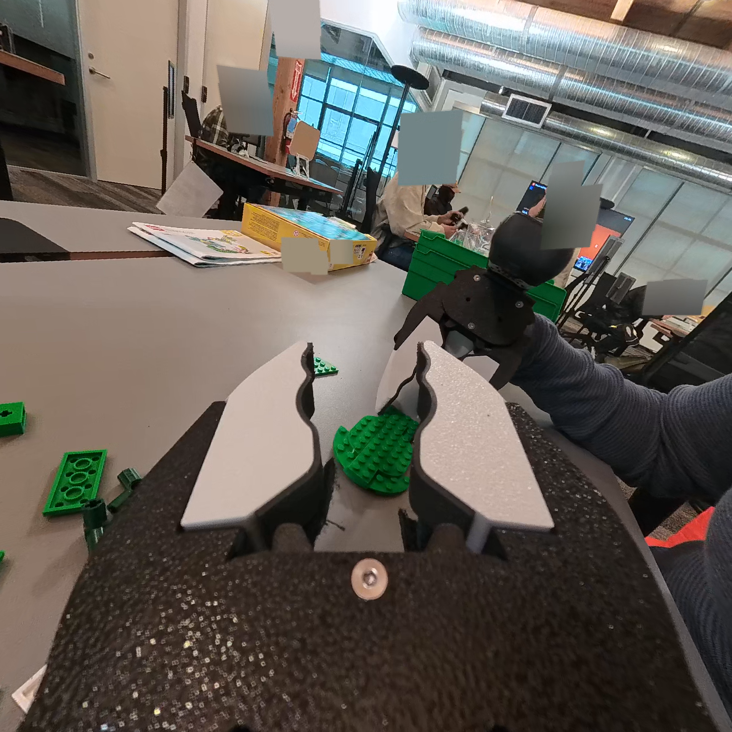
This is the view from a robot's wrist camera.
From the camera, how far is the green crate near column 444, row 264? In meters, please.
Maybe 0.588 meters.
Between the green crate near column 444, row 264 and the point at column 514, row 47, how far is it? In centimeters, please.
The distance is about 501.4 centimeters.
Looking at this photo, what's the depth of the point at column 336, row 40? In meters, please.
Its depth is about 4.273 meters.
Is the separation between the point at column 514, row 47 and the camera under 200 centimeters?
no
